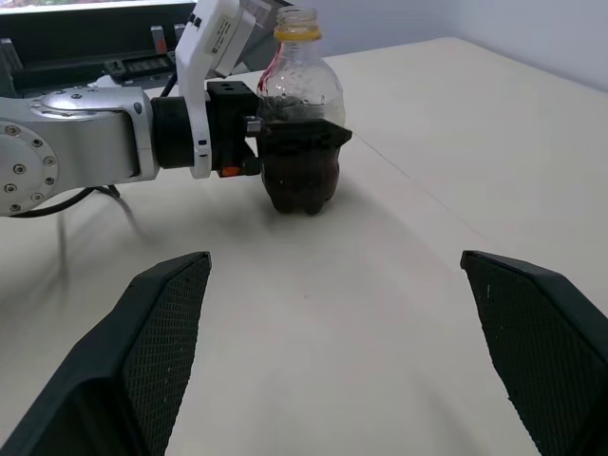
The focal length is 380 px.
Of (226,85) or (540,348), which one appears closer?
(540,348)

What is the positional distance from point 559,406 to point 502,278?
0.091ft

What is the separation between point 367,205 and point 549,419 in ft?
0.927

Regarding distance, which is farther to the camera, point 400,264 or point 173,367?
point 400,264

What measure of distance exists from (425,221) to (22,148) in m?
0.293

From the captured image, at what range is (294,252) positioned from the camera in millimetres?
302

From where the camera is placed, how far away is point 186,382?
83 millimetres

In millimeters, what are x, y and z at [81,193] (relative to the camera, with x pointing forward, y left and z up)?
(352, 207, 32)

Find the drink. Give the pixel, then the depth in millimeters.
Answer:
(299, 175), 301 millimeters

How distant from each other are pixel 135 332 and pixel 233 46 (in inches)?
8.63

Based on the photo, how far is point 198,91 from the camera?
239mm

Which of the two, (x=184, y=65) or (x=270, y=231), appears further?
(x=270, y=231)

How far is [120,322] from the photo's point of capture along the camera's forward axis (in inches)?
2.54

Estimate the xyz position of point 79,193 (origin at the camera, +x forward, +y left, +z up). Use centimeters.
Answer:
(35.0, 20.8, 3.2)

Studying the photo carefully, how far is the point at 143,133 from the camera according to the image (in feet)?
0.804

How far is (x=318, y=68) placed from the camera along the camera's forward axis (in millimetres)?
276

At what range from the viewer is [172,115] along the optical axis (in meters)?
0.252

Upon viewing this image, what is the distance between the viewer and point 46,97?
0.750ft
